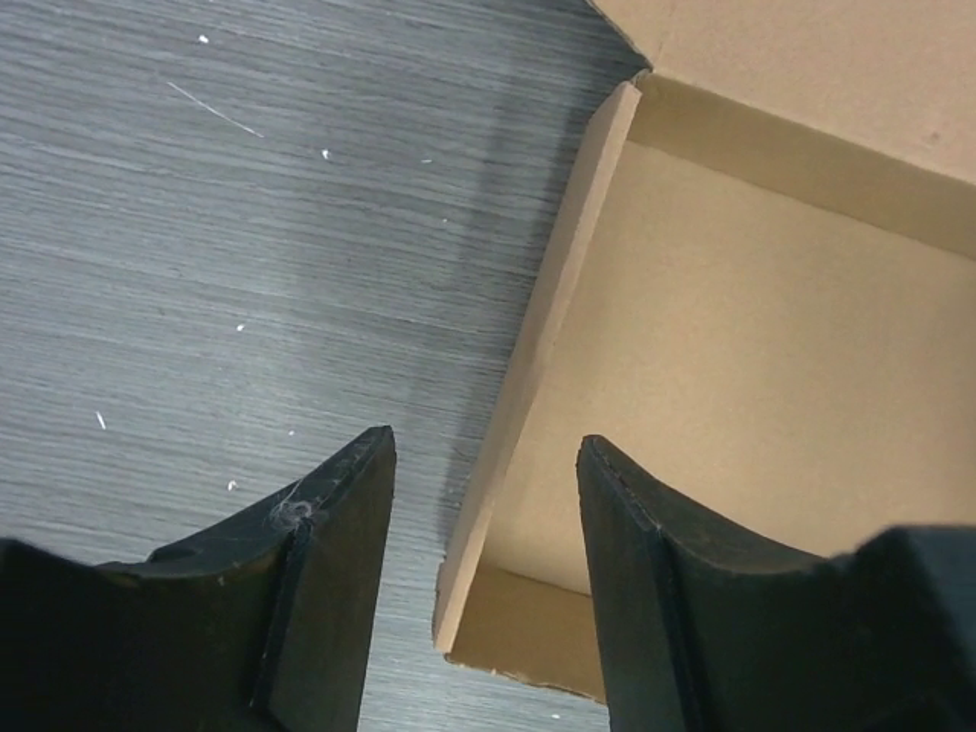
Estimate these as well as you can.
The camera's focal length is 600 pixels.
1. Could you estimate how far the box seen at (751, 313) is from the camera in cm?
23.0 centimetres
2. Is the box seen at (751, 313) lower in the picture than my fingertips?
No
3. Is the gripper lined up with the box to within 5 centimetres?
No
